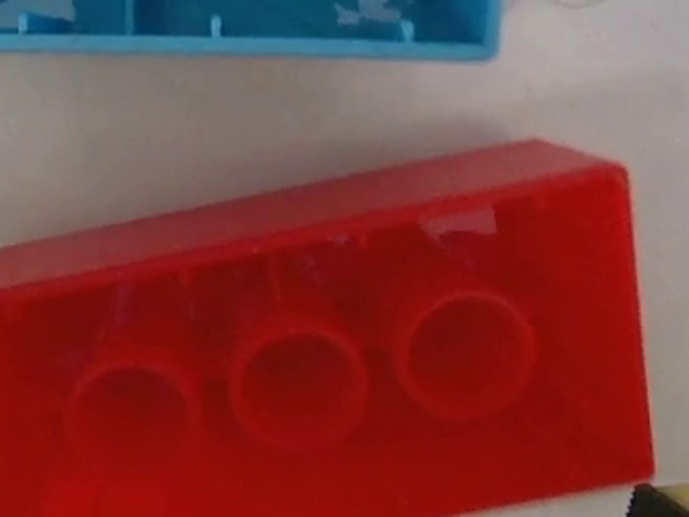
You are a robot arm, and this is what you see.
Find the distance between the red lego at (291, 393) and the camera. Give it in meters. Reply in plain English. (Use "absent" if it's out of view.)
From the look of it, the red lego at (291, 393) is 0.079 m from the camera.
